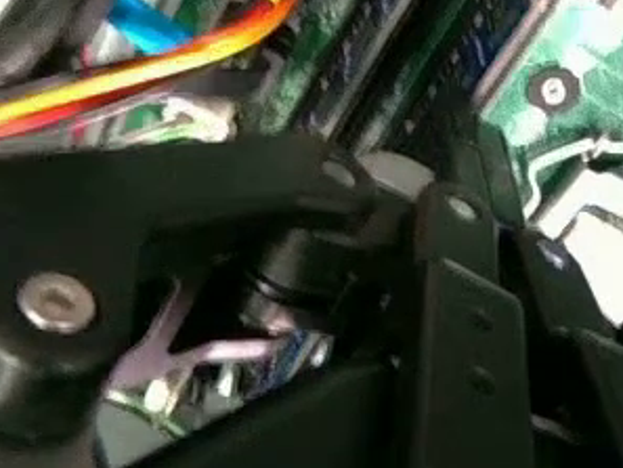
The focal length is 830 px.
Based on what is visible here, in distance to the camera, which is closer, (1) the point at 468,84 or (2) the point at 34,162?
(2) the point at 34,162

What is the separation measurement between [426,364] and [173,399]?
153 mm

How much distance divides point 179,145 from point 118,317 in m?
0.036

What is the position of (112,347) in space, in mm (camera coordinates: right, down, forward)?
(-17, 10, 76)

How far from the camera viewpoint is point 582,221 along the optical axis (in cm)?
19.4

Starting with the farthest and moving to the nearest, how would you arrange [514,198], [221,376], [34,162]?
[221,376]
[514,198]
[34,162]

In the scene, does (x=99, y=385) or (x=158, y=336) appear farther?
(x=158, y=336)

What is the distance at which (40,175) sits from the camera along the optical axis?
0.092 meters

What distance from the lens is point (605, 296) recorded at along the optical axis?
0.206 metres

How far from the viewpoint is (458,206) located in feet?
0.431

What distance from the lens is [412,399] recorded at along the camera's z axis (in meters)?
0.079

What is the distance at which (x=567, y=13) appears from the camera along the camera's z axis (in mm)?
170

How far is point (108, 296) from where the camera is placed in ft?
0.265

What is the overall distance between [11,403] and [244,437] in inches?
0.78

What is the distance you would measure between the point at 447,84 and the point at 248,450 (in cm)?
11.2

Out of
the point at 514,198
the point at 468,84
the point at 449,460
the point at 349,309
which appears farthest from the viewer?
the point at 468,84

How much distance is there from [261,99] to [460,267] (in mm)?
93

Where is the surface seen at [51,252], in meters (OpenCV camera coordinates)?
(-0.025, 0.002, 0.082)

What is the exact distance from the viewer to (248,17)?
0.142 meters

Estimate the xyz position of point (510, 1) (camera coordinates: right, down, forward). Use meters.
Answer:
(0.038, -0.045, 0.155)

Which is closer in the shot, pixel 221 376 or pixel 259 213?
pixel 259 213

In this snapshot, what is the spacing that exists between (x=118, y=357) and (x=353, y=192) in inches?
2.14

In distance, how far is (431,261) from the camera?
0.337ft
